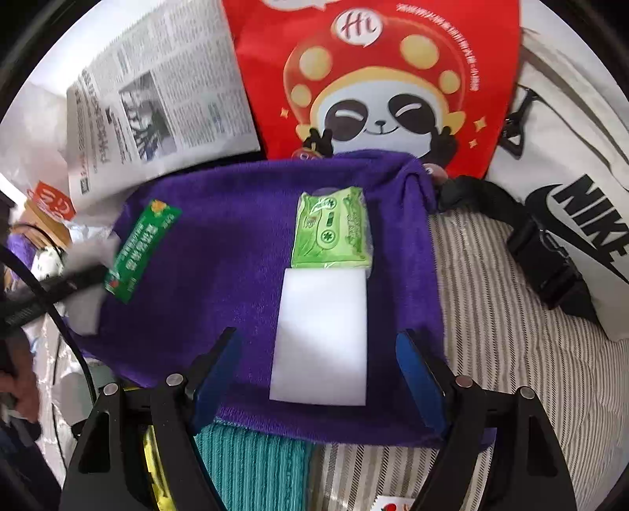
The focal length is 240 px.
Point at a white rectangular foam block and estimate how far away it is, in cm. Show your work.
Position in the image: (319, 357)
Edge pixels: (276, 334), (366, 337)
Apparent size = √((366 − 276)² + (337 − 334)²) = 90 px
Physical size ≈ 4.8 cm
Depth = focal length × physical size ÷ apparent size = 240 × 4.8 ÷ 90 = 12.8 cm
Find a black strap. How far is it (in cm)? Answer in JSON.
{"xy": [481, 197], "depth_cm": 18.9}
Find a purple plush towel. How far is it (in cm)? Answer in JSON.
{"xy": [215, 274], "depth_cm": 19.1}
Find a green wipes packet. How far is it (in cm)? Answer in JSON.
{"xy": [158, 217], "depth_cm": 23.3}
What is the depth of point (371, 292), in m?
0.165
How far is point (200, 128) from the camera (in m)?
0.189
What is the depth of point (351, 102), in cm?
15.8
